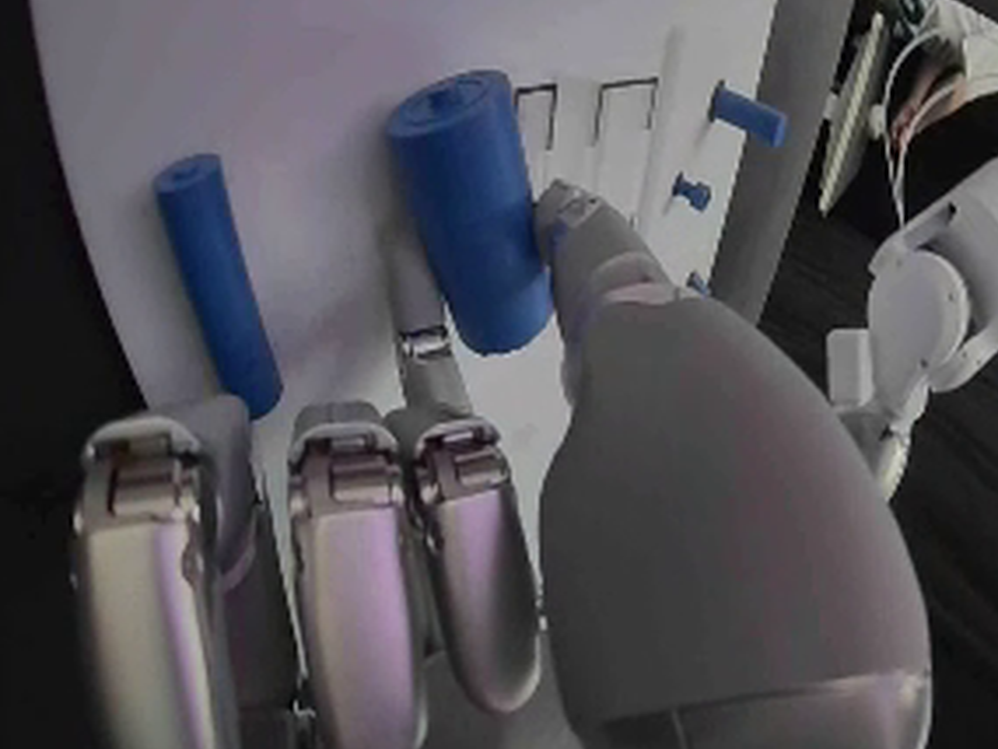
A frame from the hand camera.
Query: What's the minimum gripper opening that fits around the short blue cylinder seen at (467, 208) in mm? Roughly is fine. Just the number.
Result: 32
